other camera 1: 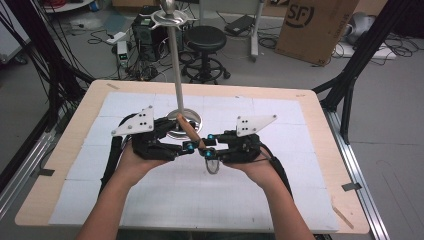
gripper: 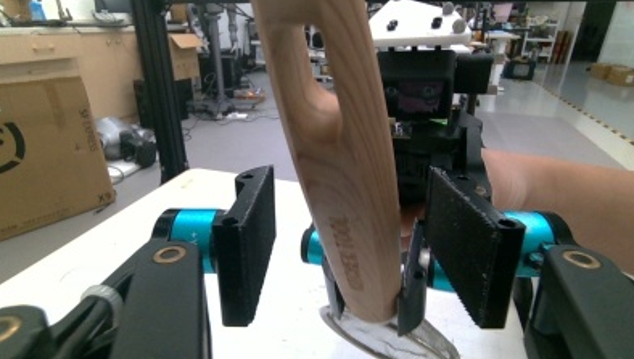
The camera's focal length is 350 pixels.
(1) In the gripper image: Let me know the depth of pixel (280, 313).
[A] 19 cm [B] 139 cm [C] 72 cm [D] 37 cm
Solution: [D] 37 cm
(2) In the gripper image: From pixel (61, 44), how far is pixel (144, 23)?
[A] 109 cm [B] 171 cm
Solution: [B] 171 cm
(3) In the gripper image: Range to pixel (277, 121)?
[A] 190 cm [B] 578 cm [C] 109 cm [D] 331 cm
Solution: [D] 331 cm
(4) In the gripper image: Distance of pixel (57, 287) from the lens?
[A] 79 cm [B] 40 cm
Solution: [B] 40 cm
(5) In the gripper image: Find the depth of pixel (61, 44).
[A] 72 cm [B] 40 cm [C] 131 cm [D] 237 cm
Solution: [D] 237 cm
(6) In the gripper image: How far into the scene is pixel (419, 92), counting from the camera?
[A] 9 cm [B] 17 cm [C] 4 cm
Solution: [B] 17 cm
